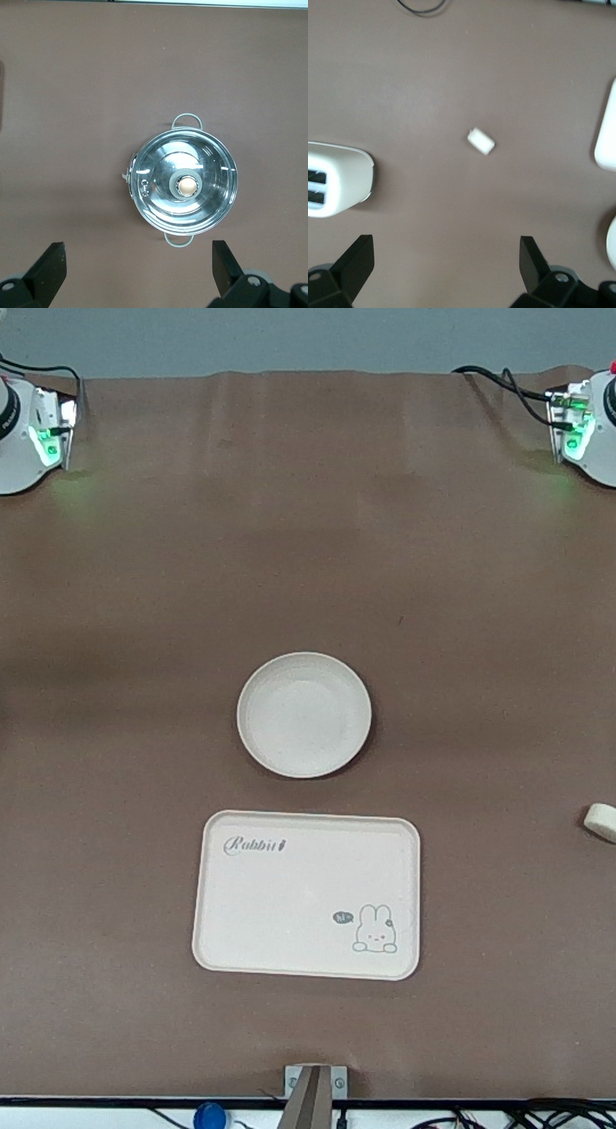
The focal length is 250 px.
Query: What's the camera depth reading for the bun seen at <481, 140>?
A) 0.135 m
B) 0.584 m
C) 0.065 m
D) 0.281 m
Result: B
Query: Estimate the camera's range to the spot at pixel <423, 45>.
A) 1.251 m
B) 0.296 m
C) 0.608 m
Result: C
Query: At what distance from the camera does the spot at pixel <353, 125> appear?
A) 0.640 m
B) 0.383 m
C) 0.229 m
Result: A
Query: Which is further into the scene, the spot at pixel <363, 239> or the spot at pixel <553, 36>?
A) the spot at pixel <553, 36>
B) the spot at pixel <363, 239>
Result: A
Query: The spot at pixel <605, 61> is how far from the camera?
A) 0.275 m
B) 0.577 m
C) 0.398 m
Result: B
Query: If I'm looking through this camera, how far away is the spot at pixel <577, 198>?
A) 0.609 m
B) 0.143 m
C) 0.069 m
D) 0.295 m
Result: A
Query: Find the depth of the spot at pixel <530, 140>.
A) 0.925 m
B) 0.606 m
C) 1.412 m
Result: B
